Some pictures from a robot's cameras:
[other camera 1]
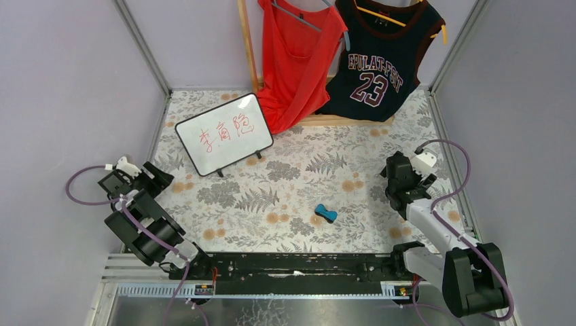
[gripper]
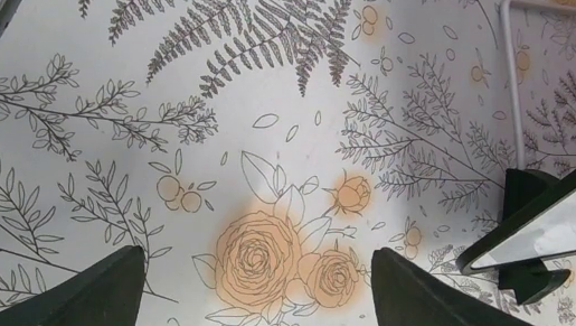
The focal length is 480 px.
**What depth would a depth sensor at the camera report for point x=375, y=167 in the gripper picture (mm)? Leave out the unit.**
229

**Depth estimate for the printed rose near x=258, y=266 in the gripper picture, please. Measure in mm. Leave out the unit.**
196

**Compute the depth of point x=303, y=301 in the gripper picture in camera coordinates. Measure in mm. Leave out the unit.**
207

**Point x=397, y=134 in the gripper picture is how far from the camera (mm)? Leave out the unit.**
237

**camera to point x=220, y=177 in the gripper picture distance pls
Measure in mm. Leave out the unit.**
188

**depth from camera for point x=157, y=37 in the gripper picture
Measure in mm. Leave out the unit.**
176

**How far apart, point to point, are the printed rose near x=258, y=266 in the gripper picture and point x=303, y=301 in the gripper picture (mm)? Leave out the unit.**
29

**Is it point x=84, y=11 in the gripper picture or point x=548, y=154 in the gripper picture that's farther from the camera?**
point x=548, y=154 in the gripper picture

